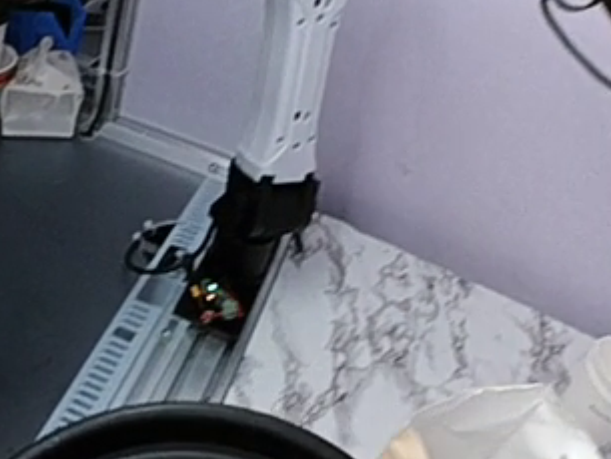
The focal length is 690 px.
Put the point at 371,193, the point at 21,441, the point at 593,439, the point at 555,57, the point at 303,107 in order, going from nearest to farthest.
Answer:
1. the point at 21,441
2. the point at 303,107
3. the point at 593,439
4. the point at 555,57
5. the point at 371,193

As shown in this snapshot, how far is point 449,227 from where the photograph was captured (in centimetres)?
91.6

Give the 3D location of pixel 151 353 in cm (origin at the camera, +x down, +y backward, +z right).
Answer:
(11.6, -62.6, -14.3)

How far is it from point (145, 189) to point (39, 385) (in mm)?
323

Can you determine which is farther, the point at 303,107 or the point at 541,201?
the point at 541,201

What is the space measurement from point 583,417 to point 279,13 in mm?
485

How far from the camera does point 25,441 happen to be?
0.51 metres

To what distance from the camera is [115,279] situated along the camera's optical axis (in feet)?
2.24

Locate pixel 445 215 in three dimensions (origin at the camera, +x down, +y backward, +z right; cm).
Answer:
(-2.0, -90.8, 18.6)

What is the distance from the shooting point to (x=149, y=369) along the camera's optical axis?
0.61 m

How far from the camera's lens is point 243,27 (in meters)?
0.83

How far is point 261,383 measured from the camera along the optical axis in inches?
25.34

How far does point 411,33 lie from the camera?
797 millimetres

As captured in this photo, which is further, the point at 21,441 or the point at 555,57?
the point at 555,57

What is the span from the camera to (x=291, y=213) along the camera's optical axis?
664 millimetres

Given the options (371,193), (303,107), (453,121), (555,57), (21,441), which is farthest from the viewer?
(371,193)

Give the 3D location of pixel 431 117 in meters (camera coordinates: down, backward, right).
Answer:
(-0.138, -0.844, 0.158)

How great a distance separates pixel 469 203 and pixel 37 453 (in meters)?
0.84

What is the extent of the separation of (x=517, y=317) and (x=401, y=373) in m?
0.24

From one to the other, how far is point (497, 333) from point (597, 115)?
0.29 metres

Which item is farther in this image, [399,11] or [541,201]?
[541,201]

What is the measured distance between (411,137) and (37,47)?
0.49 meters

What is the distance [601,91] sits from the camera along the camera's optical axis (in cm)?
78.0
